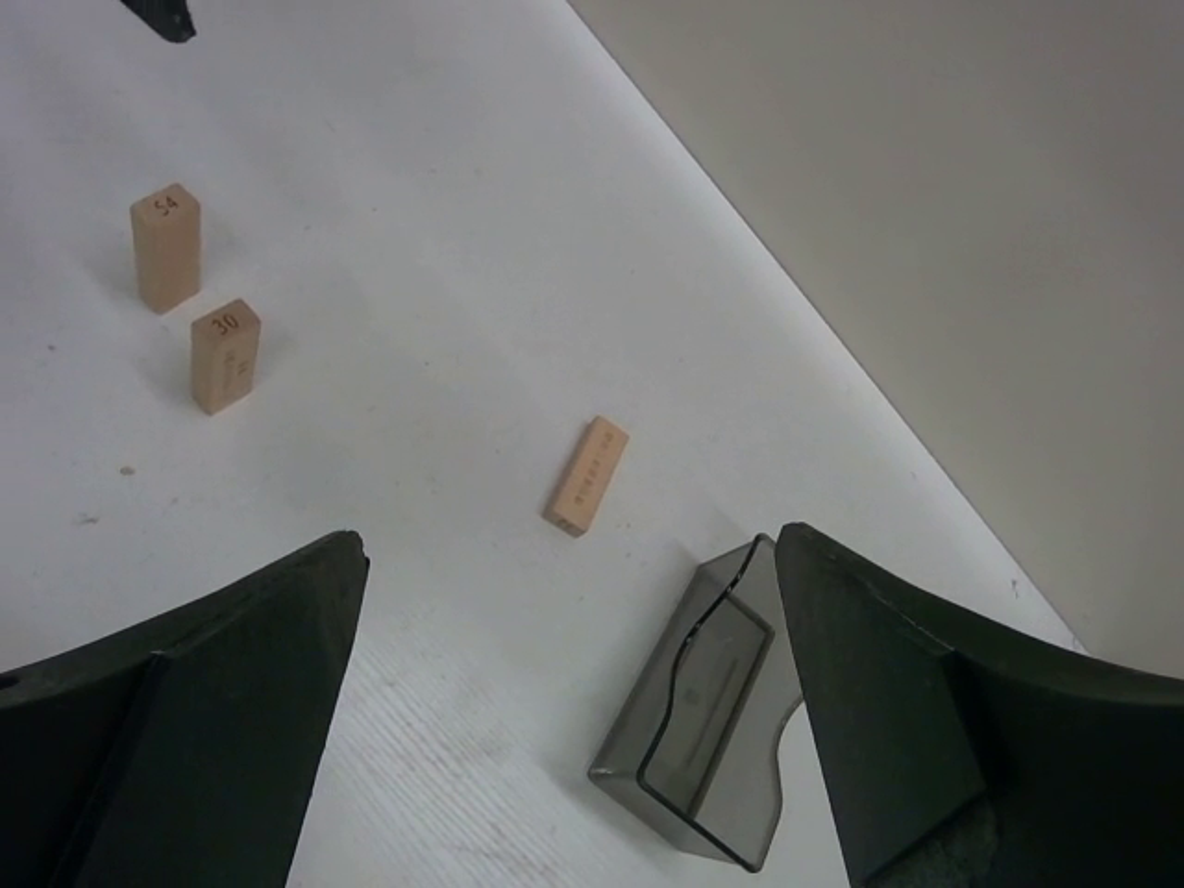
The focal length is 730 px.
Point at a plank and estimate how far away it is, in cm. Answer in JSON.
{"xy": [587, 474], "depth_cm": 44.4}
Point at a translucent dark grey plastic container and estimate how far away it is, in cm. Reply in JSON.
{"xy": [702, 707], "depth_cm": 43.7}
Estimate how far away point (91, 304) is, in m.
0.360
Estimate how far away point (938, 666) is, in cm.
7.9
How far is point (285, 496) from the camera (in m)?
0.371
